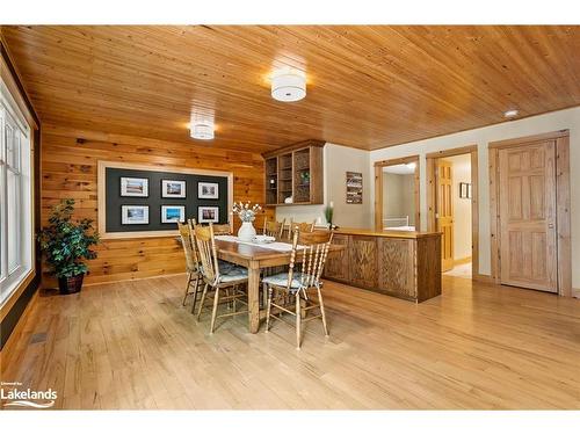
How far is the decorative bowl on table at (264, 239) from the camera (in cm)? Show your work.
Edges: (253, 240), (275, 240)
True size ≈ 25.4 cm
Apparent size = 275 - 253 = 22 px
Focal length ≈ 300 px
Depth = focal length · true size / apparent size = 300 · 25.4 / 22 = 346.4 cm
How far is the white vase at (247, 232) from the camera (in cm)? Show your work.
Edges: (246, 221), (246, 241)
True size ≈ 23.3 cm
Apparent size = 241 - 221 = 20 px
Depth = focal length · true size / apparent size = 300 · 23.3 / 20 = 349.5 cm
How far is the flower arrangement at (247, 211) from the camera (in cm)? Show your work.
Edges: (232, 209), (262, 209)
True size ≈ 34.6 cm
Apparent size = 262 - 232 = 30 px
Depth = focal length · true size / apparent size = 300 · 34.6 / 30 = 346.0 cm
